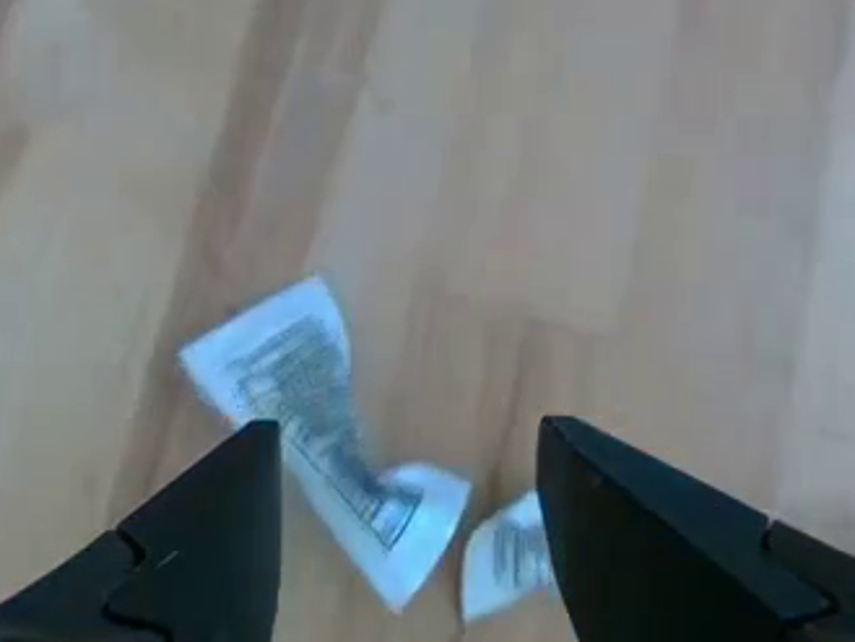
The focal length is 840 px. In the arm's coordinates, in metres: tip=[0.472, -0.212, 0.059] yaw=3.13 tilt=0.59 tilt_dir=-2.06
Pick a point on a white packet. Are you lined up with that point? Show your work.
White packet: at (263, 365)
Spot straight below the gripper: (300, 446)
Offset right in the image ≈ -0.006 m
Offset up in the image ≈ 0.015 m
Image right, in the arm's axes = (cos(yaw), sin(yaw)) = (cos(3.13), sin(3.13)) = (-1.000, 0.012)
Image up, in the arm's axes = (-sin(yaw), cos(yaw)) = (-0.012, -1.000)
Move = offset right × image right + offset up × image up = -0.006 × (-1.000, 0.012) + 0.015 × (-0.012, -1.000) = (0.006, -0.015) m
Target = tip + move = (0.472, -0.212) + (0.006, -0.015) = (0.478, -0.227) m
Length of the move = √(0.006² + (-0.015)²) = 0.016 m
Lined up (within 0.02 m)? 0.016 < 0.02, so yes
